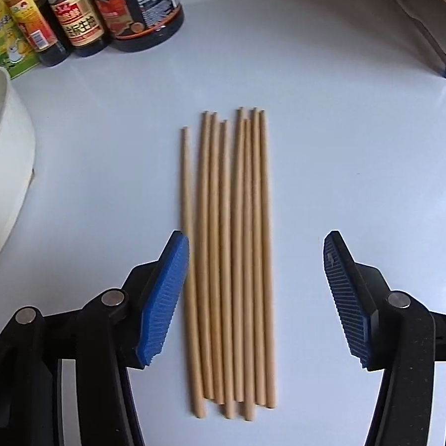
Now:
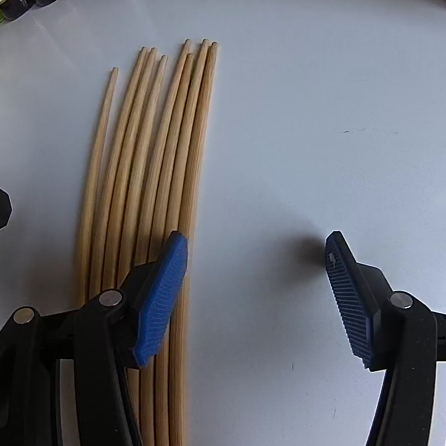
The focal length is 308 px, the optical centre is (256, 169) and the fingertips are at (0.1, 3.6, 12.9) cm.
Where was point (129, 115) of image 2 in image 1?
[209, 167]
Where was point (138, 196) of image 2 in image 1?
[229, 229]
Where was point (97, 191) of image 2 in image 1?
[194, 227]
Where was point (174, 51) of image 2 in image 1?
[232, 116]
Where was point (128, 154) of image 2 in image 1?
[215, 198]
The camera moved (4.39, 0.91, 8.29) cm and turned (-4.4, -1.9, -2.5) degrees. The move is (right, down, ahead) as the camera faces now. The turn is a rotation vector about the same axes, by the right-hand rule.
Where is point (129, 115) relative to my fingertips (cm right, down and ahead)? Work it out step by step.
Same point in image 1: (209, 167)
Lens distortion: too large to triangulate
Depth: about 16.6 cm
Right of the camera: about -7.3 cm
Down from the camera: about -3.1 cm
From the fingertips = (right, down, depth) - fingertips = (-7.3, -3.1, 16.6) - (0.1, 3.6, 12.9) = (-7.4, -6.7, 3.7) cm
Between the fingers? no
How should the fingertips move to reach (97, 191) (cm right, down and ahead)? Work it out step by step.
Same point in image 1: (194, 227)
Lens distortion: too large to triangulate
Depth: about 15.0 cm
Right of the camera: about -8.6 cm
Down from the camera: about 1.1 cm
From the fingertips = (right, down, depth) - fingertips = (-8.6, 1.1, 15.0) - (0.1, 3.6, 12.9) = (-8.7, -2.5, 2.1) cm
Between the fingers? no
